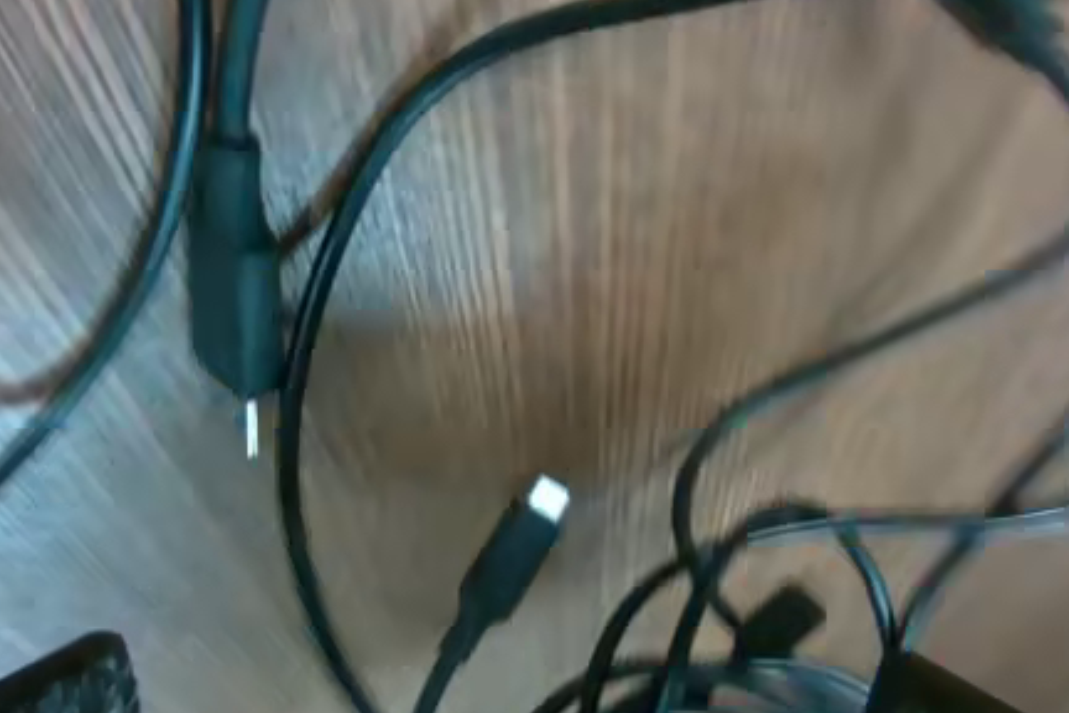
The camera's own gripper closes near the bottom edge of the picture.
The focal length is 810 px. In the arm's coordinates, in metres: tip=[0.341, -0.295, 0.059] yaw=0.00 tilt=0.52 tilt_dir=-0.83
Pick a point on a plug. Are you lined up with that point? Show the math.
Plug: pixel (231, 276)
Going straight down, the gripper lands at: (363, 320)
Offset right in the image ~ -0.019 m
Offset up in the image ~ 0.020 m
Image right, in the arm's axes = (cos(yaw), sin(yaw)) = (cos(0.00), sin(0.00)) = (1.000, 0.000)
Image up, in the arm's axes = (-sin(yaw), cos(yaw)) = (0.000, 1.000)
Move = offset right * image right + offset up * image up = -0.019 * (1.000, 0.000) + 0.020 * (0.000, 1.000) = (-0.019, 0.020) m
New position = tip + move = (0.341, -0.295) + (-0.019, 0.020) = (0.322, -0.275) m
Length of the move = sqrt((-0.019)**2 + 0.020**2) = 0.028 m
Lined up (within 0.02 m)? 0.028 >= 0.02, so no
